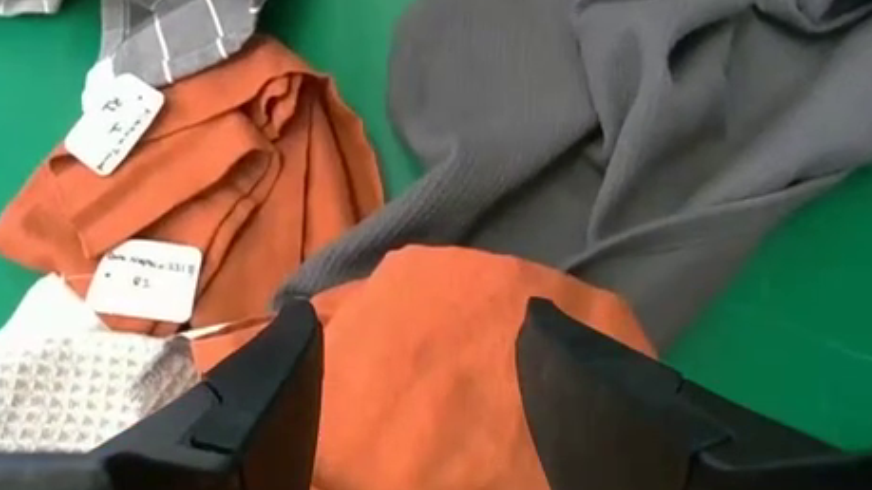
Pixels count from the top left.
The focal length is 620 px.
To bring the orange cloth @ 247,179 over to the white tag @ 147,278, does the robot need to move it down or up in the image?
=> down
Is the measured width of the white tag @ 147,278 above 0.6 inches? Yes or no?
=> yes
